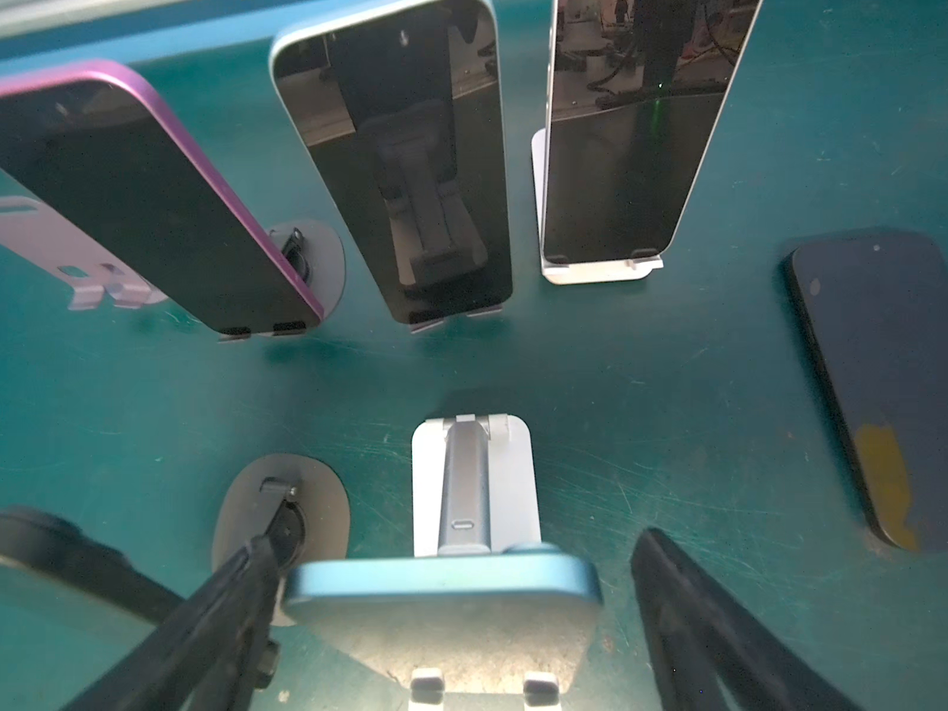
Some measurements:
<question>The arm nudges the purple phone at x=74, y=127 directly toward the black phone at x=888, y=378. In which image direction does the purple phone at x=74, y=127 move, left or right?
a. right
b. left</question>
<answer>a</answer>
<question>Suppose the purple phone at x=74, y=127 gets packed so it sits right over the black phone at x=888, y=378. In the photo, does the purple phone at x=74, y=127 move left or right?
a. right
b. left</question>
<answer>a</answer>
<question>A rangefinder aimed at the black phone at x=888, y=378 accidentally measured the purple phone at x=74, y=127 instead. Is the resulting reading for the black phone at x=888, y=378 too low or too high?
a. too low
b. too high</question>
<answer>a</answer>
